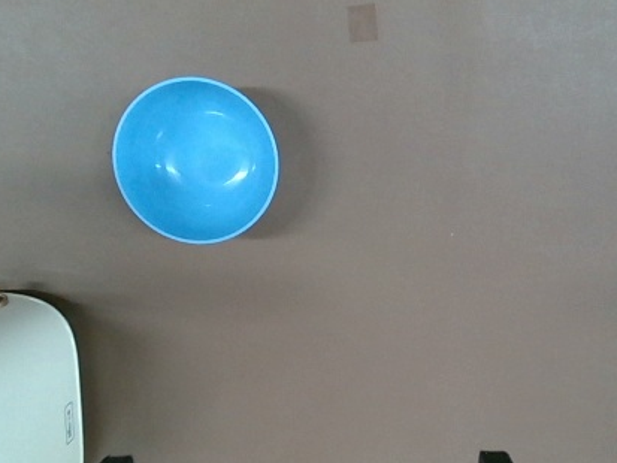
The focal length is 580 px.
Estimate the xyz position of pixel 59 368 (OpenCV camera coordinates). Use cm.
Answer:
(-22.7, 12.5, 53.8)

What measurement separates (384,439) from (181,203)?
1.016 ft

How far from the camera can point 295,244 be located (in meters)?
0.547

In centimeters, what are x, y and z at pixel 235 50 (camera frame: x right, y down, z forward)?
(-6.3, -15.8, 51.4)

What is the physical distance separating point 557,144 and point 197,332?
1.254ft

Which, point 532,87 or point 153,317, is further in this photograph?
point 153,317

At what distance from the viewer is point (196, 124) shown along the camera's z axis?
52.0cm

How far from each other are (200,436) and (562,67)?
1.631ft

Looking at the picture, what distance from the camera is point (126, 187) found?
1.612ft

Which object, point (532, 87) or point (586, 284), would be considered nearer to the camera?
point (532, 87)

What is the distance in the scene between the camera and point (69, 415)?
0.558m

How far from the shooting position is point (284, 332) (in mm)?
567

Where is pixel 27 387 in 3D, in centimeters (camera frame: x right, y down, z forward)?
(-23.3, 13.0, 49.2)

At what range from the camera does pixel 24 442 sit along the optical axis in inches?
19.31

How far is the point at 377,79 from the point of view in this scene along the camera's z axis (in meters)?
0.508

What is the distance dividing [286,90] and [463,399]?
344 mm

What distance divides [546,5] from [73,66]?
41.5cm

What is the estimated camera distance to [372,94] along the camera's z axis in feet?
1.677

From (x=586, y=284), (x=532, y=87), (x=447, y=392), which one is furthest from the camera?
(x=447, y=392)

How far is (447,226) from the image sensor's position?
20.86 inches

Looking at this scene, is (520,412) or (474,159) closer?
(474,159)

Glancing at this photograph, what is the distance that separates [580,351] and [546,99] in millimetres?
245

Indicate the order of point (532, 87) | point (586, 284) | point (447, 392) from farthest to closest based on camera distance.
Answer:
point (447, 392), point (586, 284), point (532, 87)
